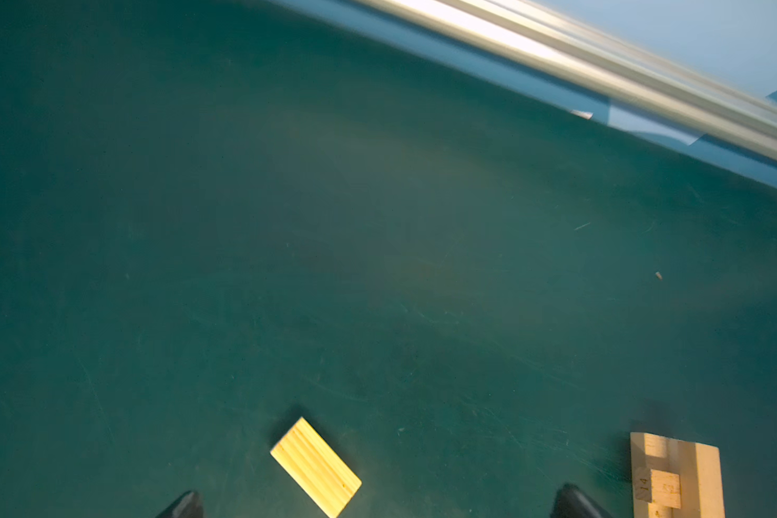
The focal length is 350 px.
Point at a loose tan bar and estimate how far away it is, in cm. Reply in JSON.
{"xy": [315, 467], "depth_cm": 23.8}
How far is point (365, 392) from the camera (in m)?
0.271
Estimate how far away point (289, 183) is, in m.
0.295
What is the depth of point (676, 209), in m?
0.408
